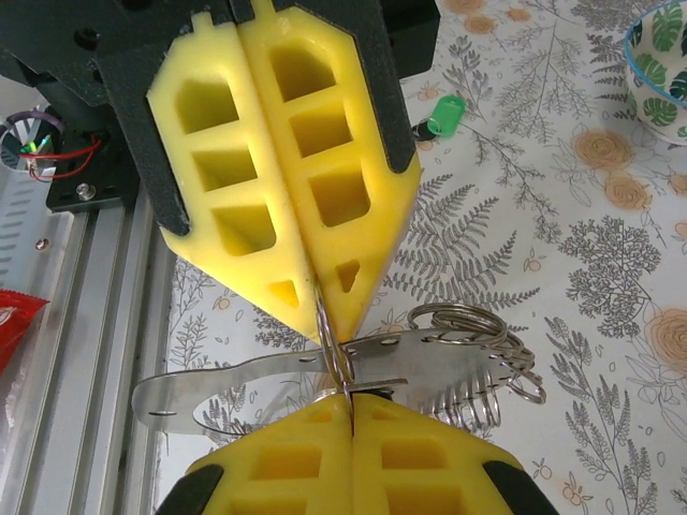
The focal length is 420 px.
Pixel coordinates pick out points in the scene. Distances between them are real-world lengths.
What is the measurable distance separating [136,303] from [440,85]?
0.296 meters

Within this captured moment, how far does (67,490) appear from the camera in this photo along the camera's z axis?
9.09 inches

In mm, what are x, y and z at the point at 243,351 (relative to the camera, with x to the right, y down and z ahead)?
(-64, 58, 259)

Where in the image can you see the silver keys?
[429, 359]

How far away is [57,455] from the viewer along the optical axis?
0.241 meters

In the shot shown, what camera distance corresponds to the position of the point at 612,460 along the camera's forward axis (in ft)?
0.694

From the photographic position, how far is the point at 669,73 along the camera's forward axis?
318 mm

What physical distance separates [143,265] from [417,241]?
0.197 metres

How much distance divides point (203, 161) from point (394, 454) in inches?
2.49

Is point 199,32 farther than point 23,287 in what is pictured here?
No

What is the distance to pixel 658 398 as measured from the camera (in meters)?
0.223

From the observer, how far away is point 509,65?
0.362 m

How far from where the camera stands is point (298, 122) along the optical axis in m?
0.079

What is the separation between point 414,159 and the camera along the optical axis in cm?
8.1

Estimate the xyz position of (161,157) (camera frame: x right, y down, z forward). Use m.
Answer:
(-0.035, -0.019, 0.078)

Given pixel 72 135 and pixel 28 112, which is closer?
pixel 72 135

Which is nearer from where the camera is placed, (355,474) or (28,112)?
(355,474)

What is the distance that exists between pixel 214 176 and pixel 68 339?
260mm
